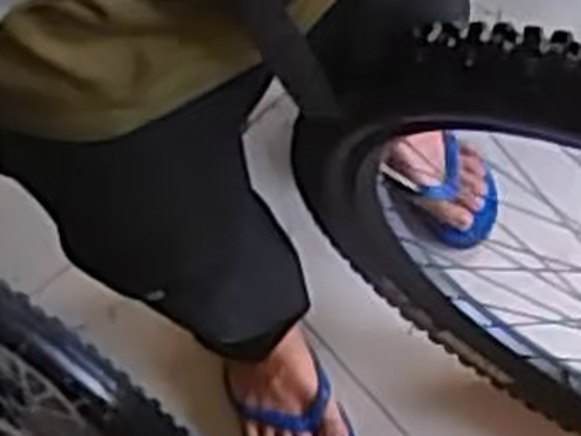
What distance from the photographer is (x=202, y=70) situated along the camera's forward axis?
66.5 centimetres

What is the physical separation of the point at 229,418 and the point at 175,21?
2.649 ft

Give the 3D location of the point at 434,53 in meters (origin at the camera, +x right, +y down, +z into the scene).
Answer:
(0.097, -0.109, 0.815)

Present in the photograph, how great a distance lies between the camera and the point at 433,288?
125.1 cm

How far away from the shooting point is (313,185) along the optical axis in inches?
44.07

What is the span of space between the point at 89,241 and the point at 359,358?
1.864 feet

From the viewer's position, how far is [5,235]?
150.1 cm

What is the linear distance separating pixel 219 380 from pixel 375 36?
2.271 feet

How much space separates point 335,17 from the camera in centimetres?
72.6

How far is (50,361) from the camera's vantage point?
1.310 meters

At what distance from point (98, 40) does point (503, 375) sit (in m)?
0.813

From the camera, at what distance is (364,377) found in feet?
4.567

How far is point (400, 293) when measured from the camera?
1.253 m

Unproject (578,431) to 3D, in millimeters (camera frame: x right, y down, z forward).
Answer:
(324, 241, 1355)

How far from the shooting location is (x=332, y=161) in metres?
1.076

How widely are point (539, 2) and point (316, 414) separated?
582 mm

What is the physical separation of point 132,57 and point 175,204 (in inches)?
6.89

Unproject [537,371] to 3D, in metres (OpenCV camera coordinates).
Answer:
(0.268, 0.167, 1.309)
